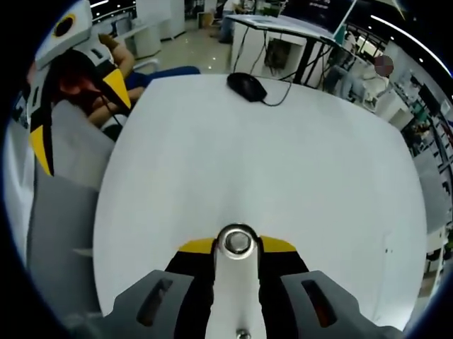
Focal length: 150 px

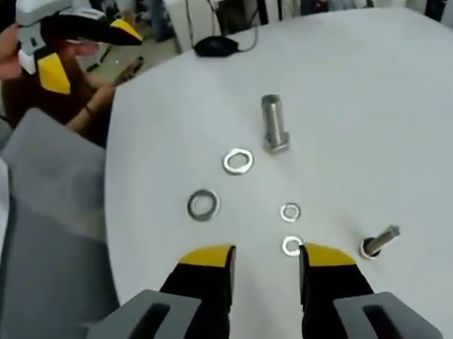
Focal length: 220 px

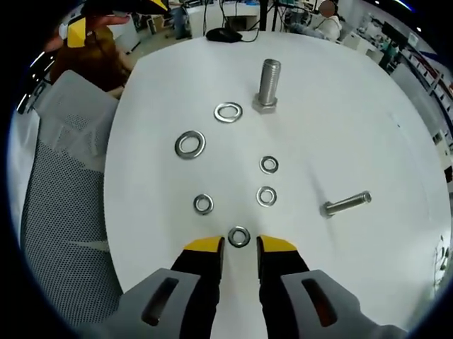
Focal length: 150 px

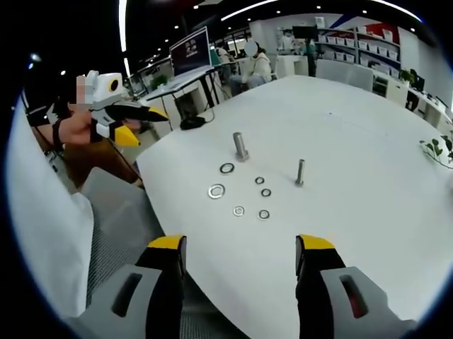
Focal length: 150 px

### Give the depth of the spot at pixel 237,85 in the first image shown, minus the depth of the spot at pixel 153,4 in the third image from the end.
-2.212 m

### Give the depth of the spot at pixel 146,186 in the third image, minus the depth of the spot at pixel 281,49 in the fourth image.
-2.684 m

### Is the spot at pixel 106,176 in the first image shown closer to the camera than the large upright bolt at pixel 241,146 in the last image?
yes

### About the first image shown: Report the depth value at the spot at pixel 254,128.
0.264 m

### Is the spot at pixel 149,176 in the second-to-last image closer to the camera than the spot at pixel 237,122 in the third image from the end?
yes

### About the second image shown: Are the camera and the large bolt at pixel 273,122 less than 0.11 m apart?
no

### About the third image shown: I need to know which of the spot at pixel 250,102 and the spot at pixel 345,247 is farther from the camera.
the spot at pixel 250,102

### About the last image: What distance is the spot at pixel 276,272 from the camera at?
0.169 m

